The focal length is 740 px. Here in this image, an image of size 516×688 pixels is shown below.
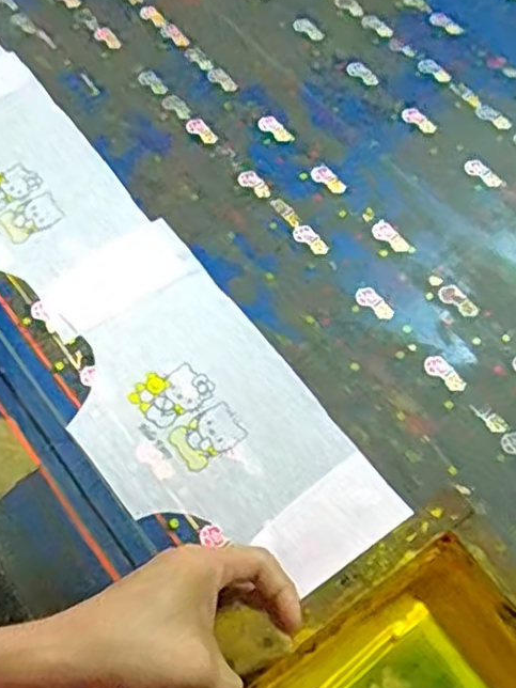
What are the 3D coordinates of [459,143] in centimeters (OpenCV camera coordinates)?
(17.3, -17.1, 64.3)

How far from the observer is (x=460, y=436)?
51.1 centimetres

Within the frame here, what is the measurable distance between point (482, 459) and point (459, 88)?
35.5 centimetres

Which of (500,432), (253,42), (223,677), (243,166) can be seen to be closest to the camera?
(223,677)

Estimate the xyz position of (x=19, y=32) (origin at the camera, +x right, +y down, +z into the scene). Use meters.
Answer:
(-0.235, -0.307, 0.744)

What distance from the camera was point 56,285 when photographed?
1.920 feet

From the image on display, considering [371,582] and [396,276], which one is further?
[396,276]

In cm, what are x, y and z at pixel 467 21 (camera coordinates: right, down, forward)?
(19.9, -30.5, 72.2)

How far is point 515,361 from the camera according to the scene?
0.539 metres

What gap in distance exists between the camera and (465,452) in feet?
1.659

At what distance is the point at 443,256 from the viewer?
58.4 centimetres

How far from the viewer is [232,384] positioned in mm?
538

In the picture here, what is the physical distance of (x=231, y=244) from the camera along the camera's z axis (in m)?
0.593

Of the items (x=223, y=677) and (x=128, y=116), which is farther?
(x=128, y=116)

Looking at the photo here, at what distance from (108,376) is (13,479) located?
99mm

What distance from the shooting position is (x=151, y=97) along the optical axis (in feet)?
2.253

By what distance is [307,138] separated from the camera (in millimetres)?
655

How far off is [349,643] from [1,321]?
351 millimetres

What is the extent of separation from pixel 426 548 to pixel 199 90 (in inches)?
18.20

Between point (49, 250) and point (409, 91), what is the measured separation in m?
0.349

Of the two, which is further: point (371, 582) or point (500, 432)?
point (500, 432)

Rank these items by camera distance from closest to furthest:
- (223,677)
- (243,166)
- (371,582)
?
(223,677) → (371,582) → (243,166)

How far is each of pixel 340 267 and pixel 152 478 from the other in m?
0.223
